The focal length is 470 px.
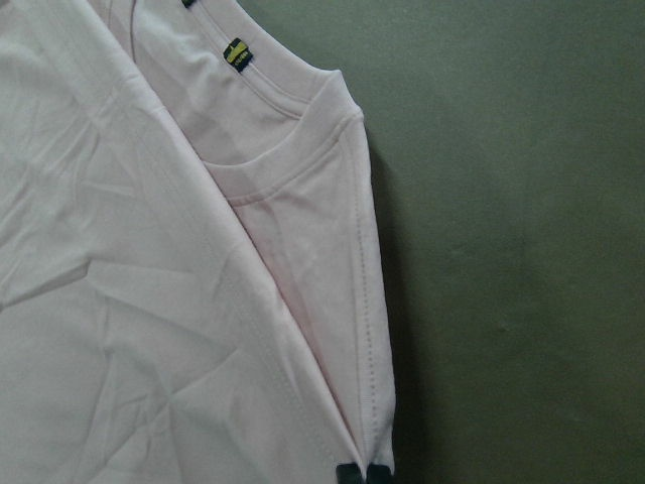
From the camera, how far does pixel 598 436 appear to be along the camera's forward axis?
170mm

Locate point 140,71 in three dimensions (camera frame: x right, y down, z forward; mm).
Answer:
(-102, -94, 258)

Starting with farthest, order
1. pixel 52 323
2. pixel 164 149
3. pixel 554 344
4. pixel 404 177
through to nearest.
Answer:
pixel 52 323 > pixel 164 149 > pixel 404 177 > pixel 554 344

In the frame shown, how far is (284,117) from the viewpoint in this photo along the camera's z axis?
22.5cm

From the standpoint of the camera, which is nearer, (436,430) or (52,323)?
(436,430)

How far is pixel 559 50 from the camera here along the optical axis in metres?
0.187

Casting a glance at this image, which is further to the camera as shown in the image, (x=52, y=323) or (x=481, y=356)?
(x=52, y=323)

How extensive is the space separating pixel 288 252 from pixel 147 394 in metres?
0.104

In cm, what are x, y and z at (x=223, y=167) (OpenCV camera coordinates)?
(-5.0, -3.6, 23.4)

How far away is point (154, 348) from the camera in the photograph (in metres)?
0.236

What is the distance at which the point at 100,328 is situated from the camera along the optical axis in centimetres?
24.9

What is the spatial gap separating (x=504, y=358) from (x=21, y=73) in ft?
1.050

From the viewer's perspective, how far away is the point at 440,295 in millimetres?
194

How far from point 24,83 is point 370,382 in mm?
279

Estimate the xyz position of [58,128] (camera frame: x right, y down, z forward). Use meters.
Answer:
(-0.156, -0.066, 0.274)

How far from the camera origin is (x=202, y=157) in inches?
9.40

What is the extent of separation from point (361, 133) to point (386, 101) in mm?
19

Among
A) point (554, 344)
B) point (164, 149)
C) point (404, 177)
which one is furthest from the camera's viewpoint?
point (164, 149)

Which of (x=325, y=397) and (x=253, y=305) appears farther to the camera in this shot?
(x=253, y=305)

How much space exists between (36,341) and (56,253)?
0.167 feet

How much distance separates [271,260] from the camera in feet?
0.716

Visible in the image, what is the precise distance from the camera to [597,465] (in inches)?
6.67

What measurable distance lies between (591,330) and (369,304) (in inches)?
3.27
